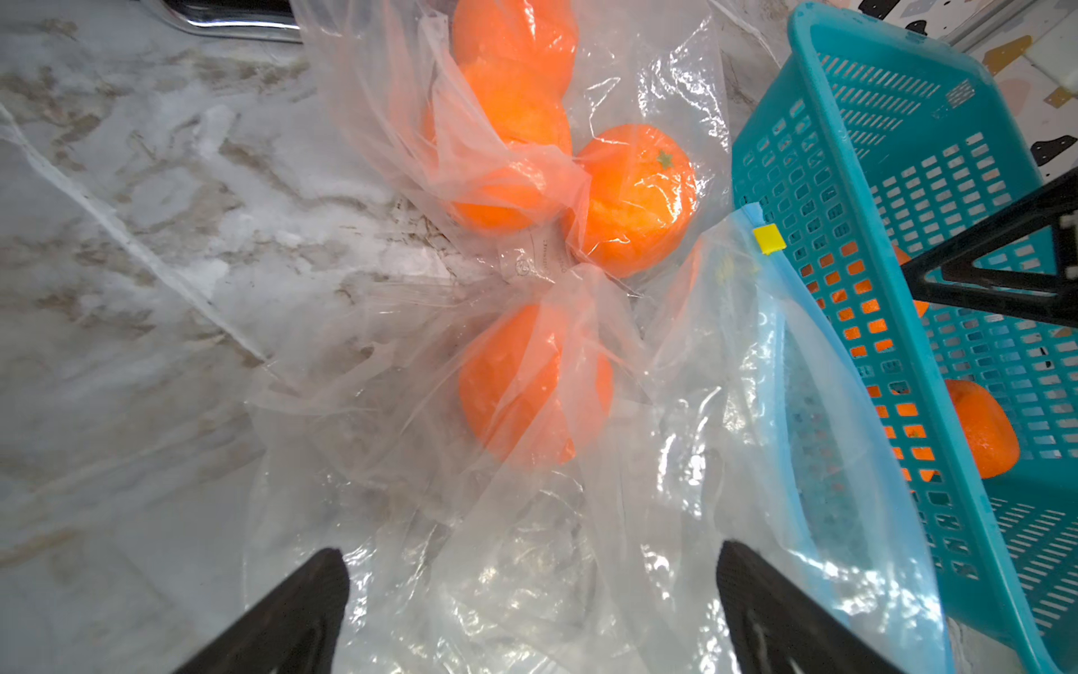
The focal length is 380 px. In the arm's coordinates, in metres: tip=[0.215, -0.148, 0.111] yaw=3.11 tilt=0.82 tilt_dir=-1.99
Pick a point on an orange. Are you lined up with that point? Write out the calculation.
Orange: pixel (642, 200)
Where the gripper would land, going straight down: (455, 518)
Error right in the image ≈ 0.071 m
Error up in the image ≈ 0.140 m
Image right, in the arm's axes = (cos(yaw), sin(yaw)) = (cos(3.11), sin(3.11)) = (-1.000, 0.032)
Image up, in the arm's axes = (-sin(yaw), cos(yaw)) = (-0.032, -1.000)
Move = error right × image right + error up × image up = 0.071 × (-1.000, 0.032) + 0.140 × (-0.032, -1.000) = (-0.075, -0.138) m
Goal = tip + move = (0.215, -0.148) + (-0.075, -0.138) = (0.140, -0.286) m
Length of the move = √((-0.075)² + (-0.138)²) = 0.157 m
Lined up (within 0.02 m)? 0.157 ≥ 0.02, so no
